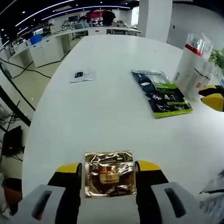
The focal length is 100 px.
The depth of the black-and-green packet at (161,92) is 20.2 centimetres.
The distance between the lens and the white table at (102,116) is 16.0 centimetres.
The camera is separated from the spot at (66,123) by 14.9 centimetres.
In camera coordinates, the small sachet at (82,74) has a depth of 23.6 centimetres.
